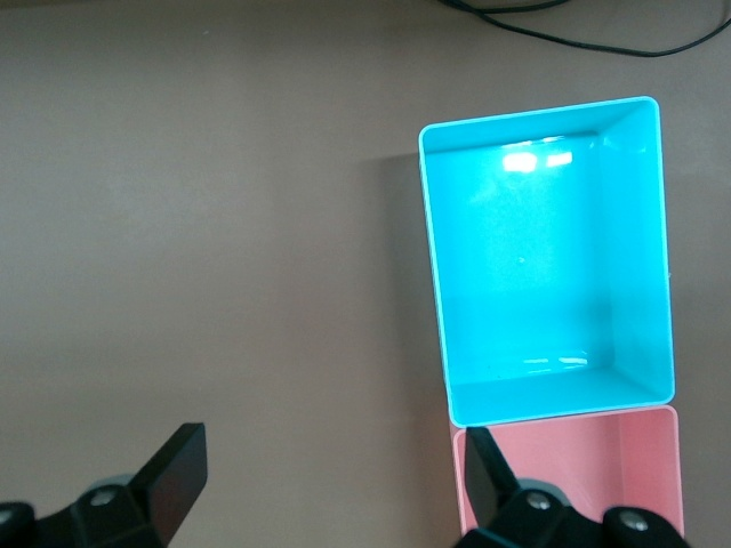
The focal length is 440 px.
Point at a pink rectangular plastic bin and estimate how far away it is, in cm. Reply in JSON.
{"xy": [608, 459], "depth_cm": 56.2}
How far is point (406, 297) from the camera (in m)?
0.56
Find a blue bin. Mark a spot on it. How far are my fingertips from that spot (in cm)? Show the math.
Where the fingertips would meet: pixel (339, 436), depth: about 16.4 cm
Blue bin: pixel (544, 200), depth: about 54.1 cm
Forward = object depth - fingertip depth = 54.1 - 16.4 = 37.7 cm
Right of the fingertips: about 22.7 cm
Down from the fingertips: about -15.3 cm
Distance = sqrt(forward^2 + right^2 + down^2) = sqrt(37.7^2 + 22.7^2 + (-15.3)^2) = 46.6 cm
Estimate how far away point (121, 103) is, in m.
0.54
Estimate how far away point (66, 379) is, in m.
0.58
